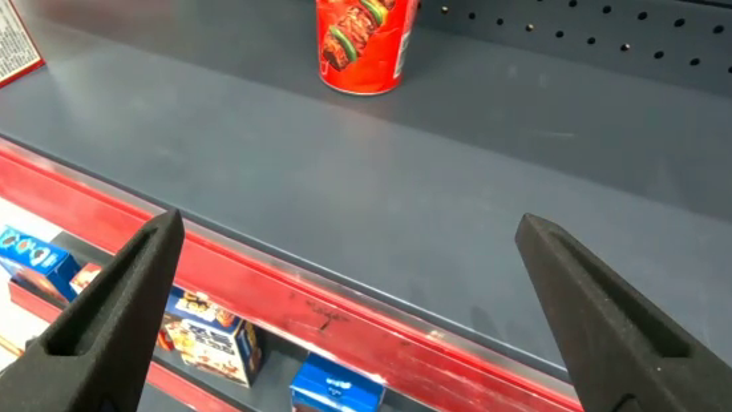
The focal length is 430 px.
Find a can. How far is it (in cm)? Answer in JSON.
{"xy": [364, 25], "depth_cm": 28.9}
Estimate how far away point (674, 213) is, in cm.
25.6
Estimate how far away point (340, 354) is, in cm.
23.9
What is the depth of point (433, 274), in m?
0.23
